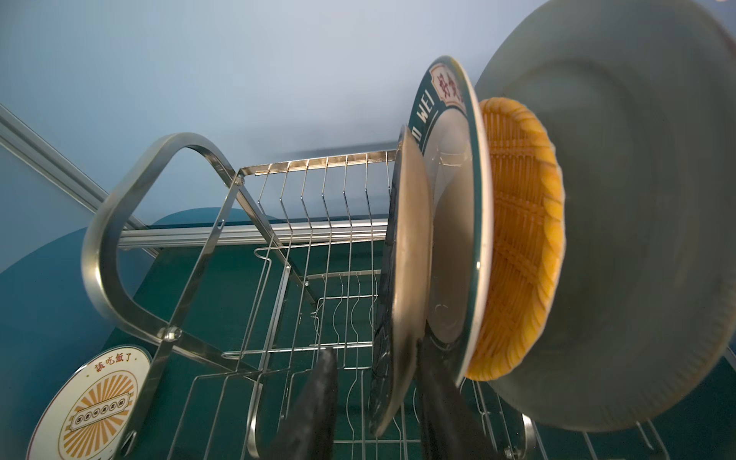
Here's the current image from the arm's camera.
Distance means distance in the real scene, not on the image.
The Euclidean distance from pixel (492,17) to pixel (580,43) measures 23 cm.
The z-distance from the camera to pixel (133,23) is 33 cm.
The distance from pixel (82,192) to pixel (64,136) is 13 cm.
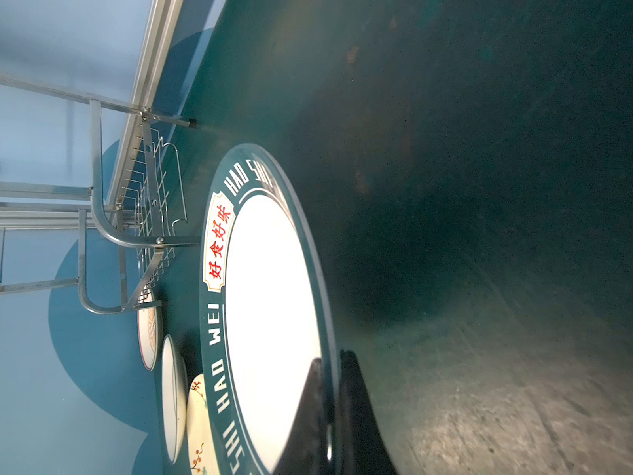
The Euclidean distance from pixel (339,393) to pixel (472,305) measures 12 cm.
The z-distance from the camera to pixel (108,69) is 46 cm.
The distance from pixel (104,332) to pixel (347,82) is 88 cm.
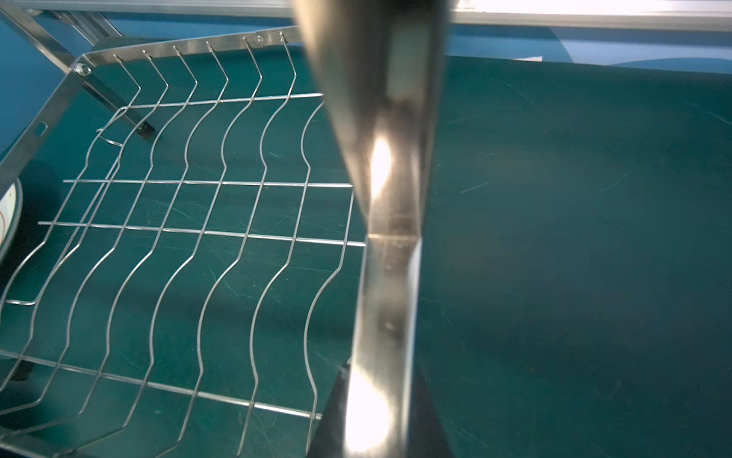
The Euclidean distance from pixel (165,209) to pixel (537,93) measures 34 cm.
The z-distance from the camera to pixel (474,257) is 20 cm.
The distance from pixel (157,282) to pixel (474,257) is 25 cm.
